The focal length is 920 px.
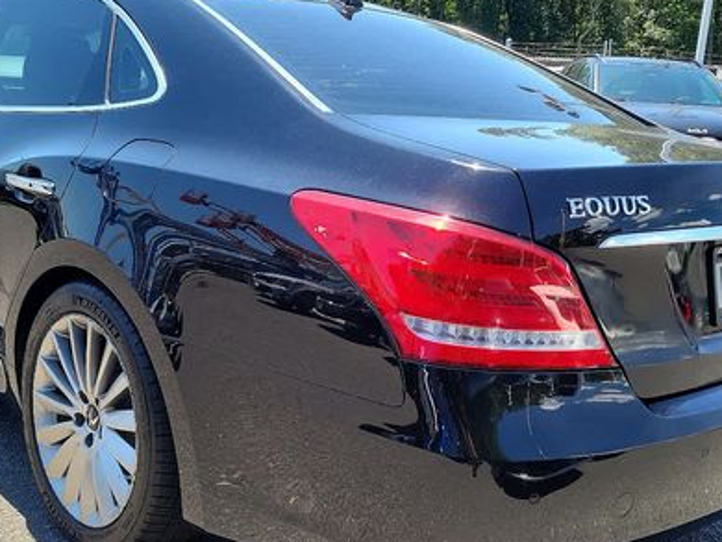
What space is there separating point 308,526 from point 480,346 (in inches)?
22.7

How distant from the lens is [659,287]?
1.99 metres

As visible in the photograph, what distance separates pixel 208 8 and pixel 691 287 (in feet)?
4.97

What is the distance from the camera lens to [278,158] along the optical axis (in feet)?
6.85

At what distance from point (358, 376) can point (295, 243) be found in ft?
1.05

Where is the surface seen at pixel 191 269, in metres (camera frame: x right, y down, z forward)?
(-0.40, 0.00, 2.14)

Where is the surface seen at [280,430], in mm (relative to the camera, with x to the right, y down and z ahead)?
(-176, 347, 1987)

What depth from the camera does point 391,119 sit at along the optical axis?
7.32 feet

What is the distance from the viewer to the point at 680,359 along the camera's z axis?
2033 mm

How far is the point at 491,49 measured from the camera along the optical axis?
339cm

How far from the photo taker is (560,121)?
2.58m

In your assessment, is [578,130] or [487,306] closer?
[487,306]

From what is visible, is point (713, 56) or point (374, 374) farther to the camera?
point (713, 56)

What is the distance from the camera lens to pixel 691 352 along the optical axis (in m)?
2.06

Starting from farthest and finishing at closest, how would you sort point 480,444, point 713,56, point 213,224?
point 713,56 → point 213,224 → point 480,444

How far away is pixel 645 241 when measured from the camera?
1.95m

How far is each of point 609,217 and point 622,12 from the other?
7722 centimetres

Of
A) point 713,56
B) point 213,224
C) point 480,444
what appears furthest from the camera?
point 713,56

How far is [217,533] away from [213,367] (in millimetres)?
426

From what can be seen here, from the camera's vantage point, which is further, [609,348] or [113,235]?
[113,235]

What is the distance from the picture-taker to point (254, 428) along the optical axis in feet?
6.70

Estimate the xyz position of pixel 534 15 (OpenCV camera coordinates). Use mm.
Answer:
(14354, -21290, 78176)

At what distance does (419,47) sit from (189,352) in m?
1.41
